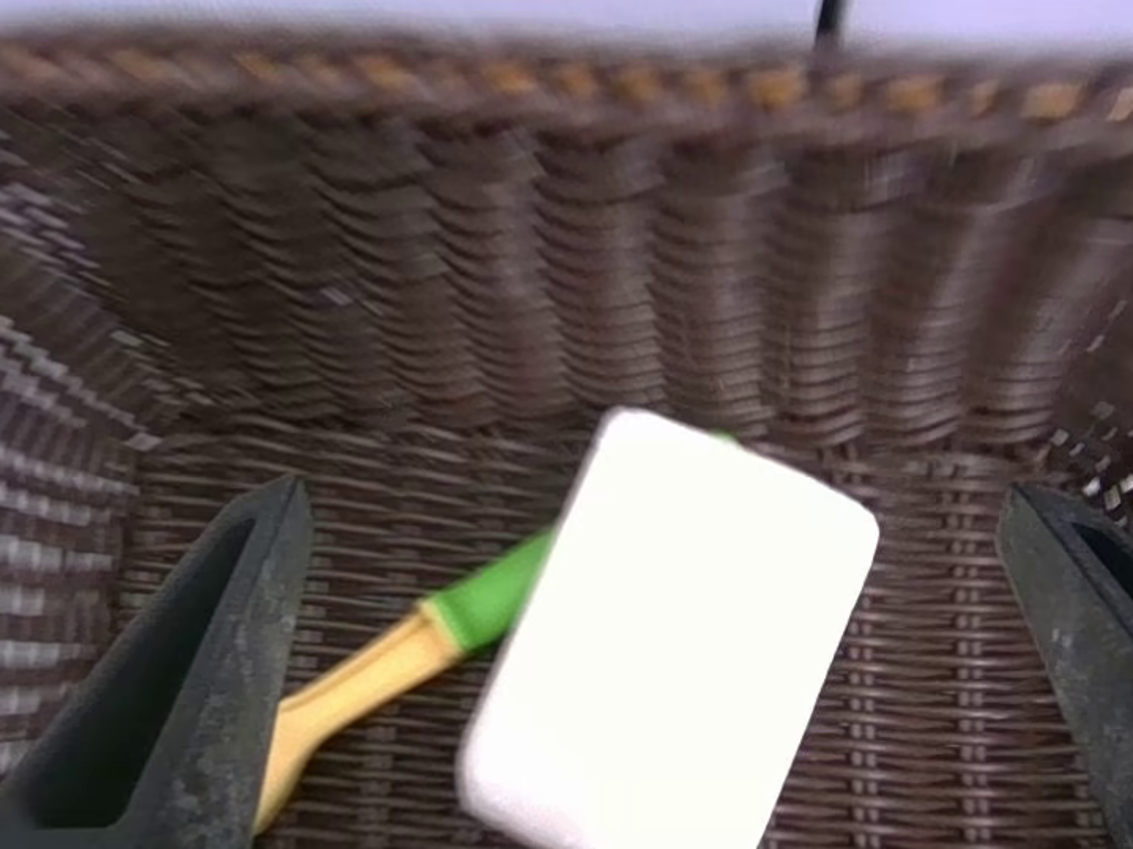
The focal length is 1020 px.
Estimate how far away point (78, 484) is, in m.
0.235
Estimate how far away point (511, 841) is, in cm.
22.3
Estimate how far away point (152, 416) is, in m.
0.247
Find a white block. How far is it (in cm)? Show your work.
Location: (642, 715)
Opposite edges: (528, 601), (809, 720)
Apparent size = sqrt((809 - 528)^2 + (720 - 601)^2) = 305 px
Real size: about 5.9 cm
Distance from the camera = focal length * real size / apparent size = 1020 * 5.9 / 305 = 19.7 cm
